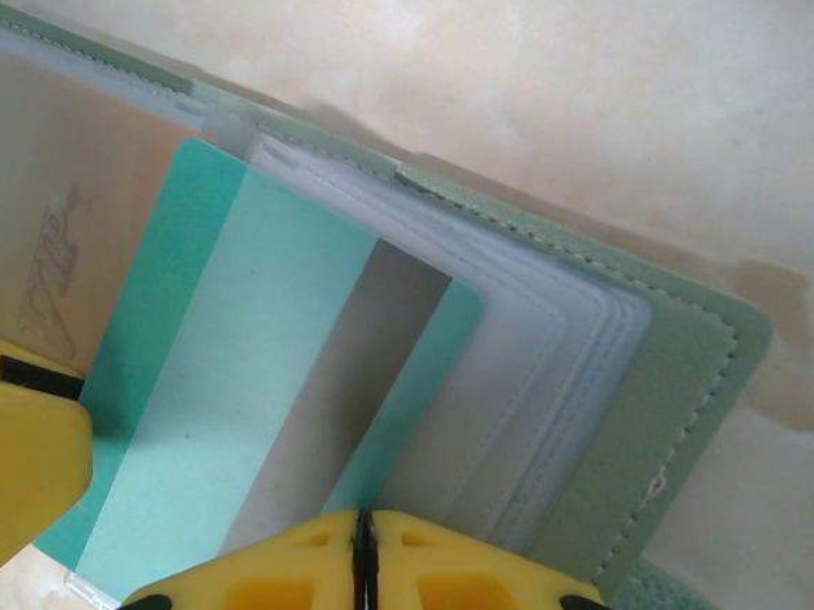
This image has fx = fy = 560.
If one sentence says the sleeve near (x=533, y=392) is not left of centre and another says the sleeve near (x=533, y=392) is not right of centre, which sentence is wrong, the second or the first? The second
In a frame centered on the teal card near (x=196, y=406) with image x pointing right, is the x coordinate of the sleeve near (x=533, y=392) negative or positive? Positive
